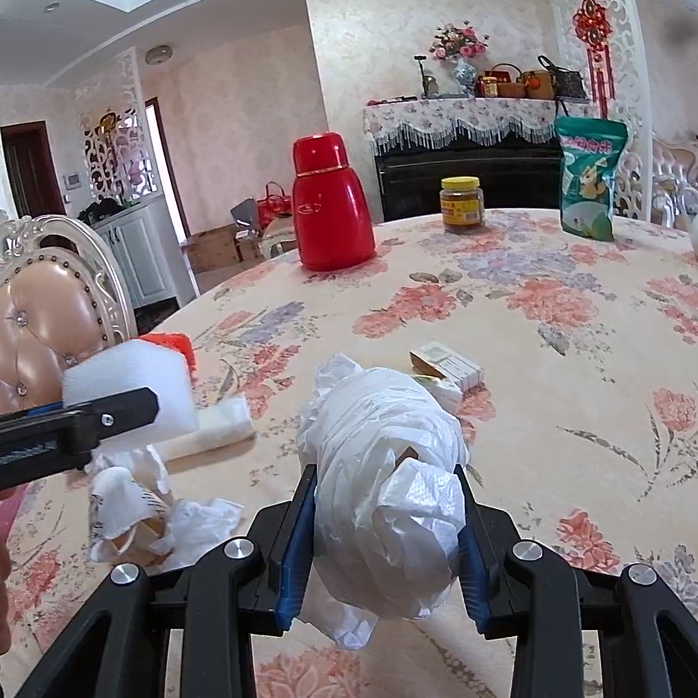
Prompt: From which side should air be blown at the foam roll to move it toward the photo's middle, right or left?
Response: Left

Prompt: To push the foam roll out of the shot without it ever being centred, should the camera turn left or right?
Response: Right

